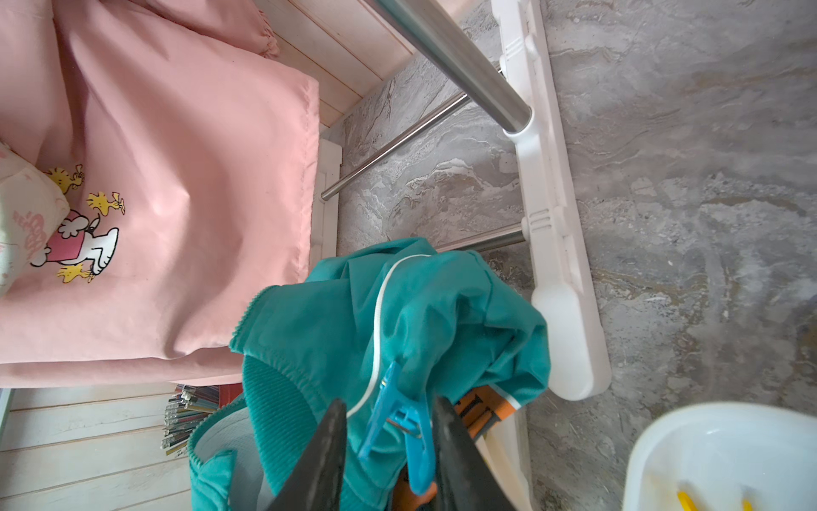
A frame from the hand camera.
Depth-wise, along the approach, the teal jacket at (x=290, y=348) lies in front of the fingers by 49 mm.
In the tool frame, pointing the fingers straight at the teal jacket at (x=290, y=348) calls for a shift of 54 mm to the left and 20 mm down.
